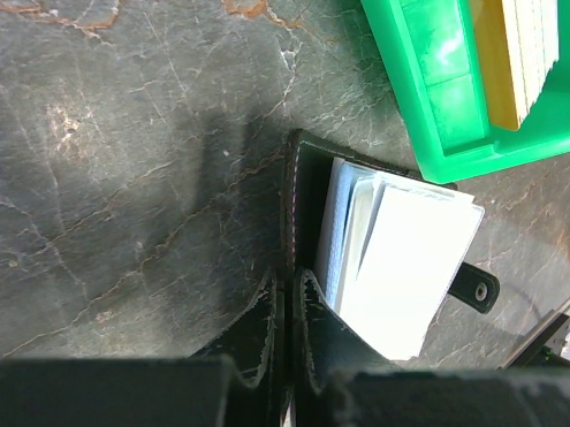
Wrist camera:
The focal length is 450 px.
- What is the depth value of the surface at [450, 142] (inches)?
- Roughly 6.6in from the viewpoint.
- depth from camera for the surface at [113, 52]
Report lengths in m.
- I'd say 0.116m.
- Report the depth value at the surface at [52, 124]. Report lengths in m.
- Depth: 0.111m.
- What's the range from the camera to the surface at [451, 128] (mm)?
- I'd estimate 164mm.
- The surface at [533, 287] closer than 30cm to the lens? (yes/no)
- no
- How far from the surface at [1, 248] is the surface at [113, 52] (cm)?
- It's about 5.6cm.
